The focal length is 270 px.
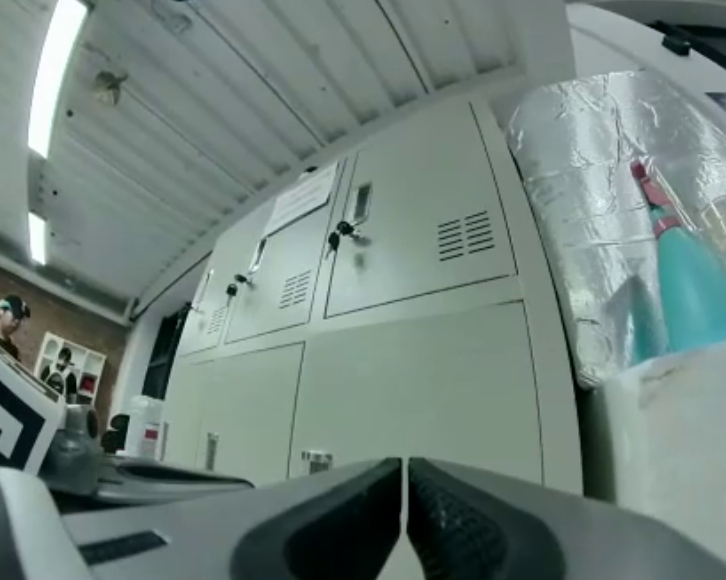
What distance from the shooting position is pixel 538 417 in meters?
0.17

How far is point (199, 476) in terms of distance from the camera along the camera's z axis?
0.15 m

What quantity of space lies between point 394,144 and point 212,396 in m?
0.62

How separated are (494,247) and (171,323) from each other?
4396 millimetres

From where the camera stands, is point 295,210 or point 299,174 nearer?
point 295,210

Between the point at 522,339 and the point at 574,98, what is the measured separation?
1.916 feet

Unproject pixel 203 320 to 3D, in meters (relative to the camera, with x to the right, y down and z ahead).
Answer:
(-0.426, 0.071, 0.672)

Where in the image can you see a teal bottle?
(696, 300)

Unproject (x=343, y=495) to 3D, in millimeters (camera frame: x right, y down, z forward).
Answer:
(-8, 61, 67)

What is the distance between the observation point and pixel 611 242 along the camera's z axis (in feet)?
0.85

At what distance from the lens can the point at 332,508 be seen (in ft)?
0.20

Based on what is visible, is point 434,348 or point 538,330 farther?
point 434,348

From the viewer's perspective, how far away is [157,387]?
2906 mm

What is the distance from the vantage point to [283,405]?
350 millimetres

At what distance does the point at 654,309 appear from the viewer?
19.6 cm

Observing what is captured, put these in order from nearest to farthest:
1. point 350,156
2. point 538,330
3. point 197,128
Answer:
point 538,330 → point 350,156 → point 197,128

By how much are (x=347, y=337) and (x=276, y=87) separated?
5.554 feet

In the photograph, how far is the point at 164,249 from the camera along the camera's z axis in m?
2.75
